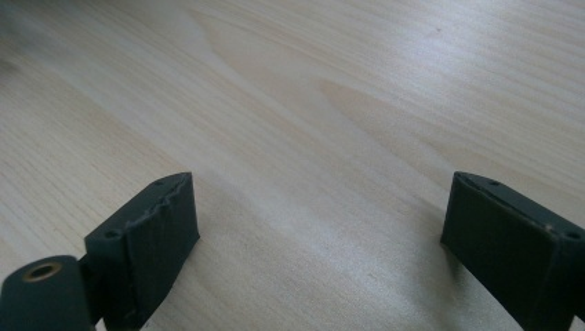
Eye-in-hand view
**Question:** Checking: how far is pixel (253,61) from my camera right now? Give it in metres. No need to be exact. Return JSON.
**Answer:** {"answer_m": 0.14}

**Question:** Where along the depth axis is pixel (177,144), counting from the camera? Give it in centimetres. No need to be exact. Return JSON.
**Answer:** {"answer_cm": 12}

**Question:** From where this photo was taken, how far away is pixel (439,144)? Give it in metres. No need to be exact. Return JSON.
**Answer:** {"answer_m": 0.12}

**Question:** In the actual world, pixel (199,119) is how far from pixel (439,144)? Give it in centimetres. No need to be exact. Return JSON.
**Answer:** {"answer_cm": 10}

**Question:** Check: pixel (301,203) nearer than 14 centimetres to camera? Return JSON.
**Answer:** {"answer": true}

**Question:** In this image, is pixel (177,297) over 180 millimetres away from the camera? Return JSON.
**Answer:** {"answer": false}

